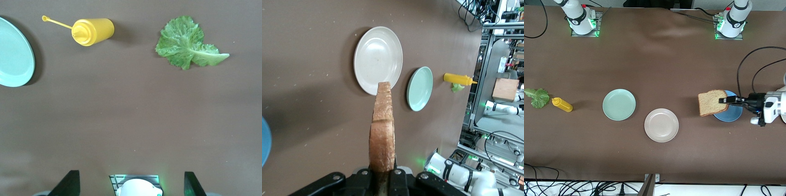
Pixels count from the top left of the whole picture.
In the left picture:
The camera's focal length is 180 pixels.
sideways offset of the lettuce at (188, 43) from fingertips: Right by 11.7 centimeters
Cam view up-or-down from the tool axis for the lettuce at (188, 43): Up
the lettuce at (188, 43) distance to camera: 42.8 centimeters
